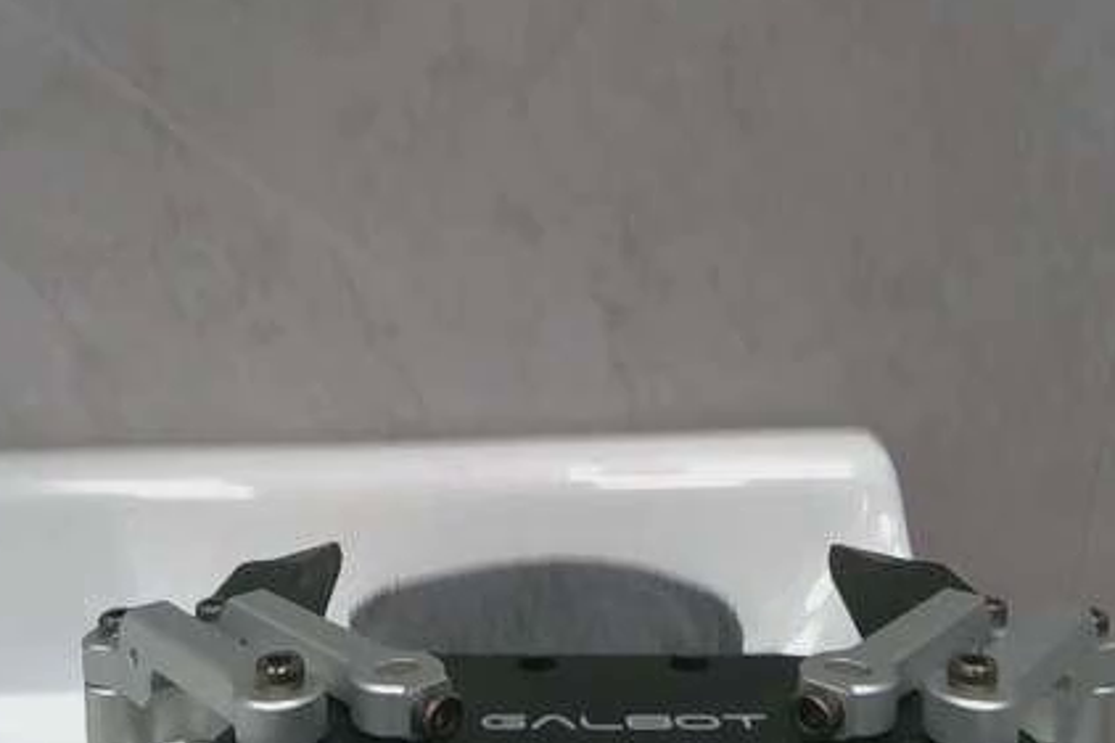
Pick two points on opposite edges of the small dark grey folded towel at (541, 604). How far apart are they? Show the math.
Actual size ≈ 10.2 cm
Endpoints: (360, 603), (730, 607)
Size in pixels = √((730 - 360)² + (607 - 603)²) = 370 px
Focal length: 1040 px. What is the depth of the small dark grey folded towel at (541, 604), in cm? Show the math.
Depth = focal length · actual size / size in pixels = 1040 · 10.2 / 370 = 28.7 cm
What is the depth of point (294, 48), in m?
0.27
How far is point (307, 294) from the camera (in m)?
0.29
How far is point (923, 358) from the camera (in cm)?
30.6
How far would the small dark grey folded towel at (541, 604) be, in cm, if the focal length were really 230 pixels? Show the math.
Depth = focal length · actual size / size in pixels = 230 · 10.2 / 370 = 6.3 cm
